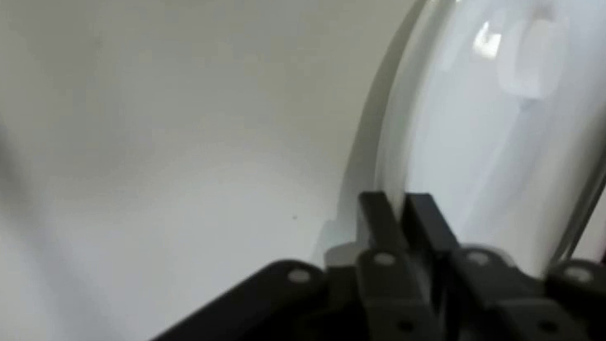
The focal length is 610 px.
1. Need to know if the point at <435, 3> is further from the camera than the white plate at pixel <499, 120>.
No
